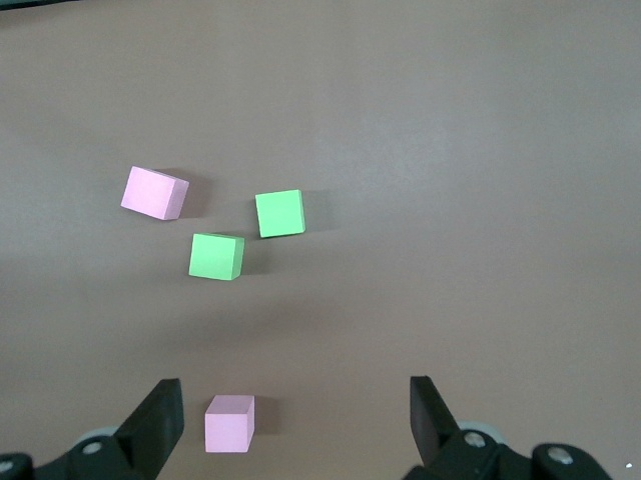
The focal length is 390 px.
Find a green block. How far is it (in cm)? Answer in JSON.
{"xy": [281, 215], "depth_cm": 53.2}
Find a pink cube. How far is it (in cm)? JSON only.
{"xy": [154, 194], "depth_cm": 53.2}
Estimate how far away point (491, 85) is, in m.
0.574
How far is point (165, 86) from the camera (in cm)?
57.9
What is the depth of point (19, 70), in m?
0.579
